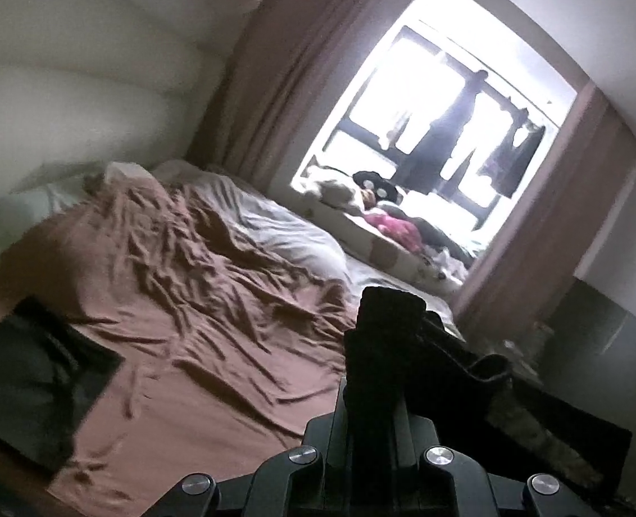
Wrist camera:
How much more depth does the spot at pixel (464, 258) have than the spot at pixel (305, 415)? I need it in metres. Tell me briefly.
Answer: by 1.54 m
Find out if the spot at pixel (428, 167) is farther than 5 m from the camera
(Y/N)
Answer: N
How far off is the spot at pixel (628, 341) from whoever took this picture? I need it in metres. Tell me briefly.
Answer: I'd say 1.33 m.
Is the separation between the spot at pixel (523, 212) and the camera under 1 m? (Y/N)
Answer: N
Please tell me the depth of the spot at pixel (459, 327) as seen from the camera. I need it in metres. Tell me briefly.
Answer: 1.95 m from the camera.
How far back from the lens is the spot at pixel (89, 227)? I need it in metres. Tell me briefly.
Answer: 0.66 m or so.
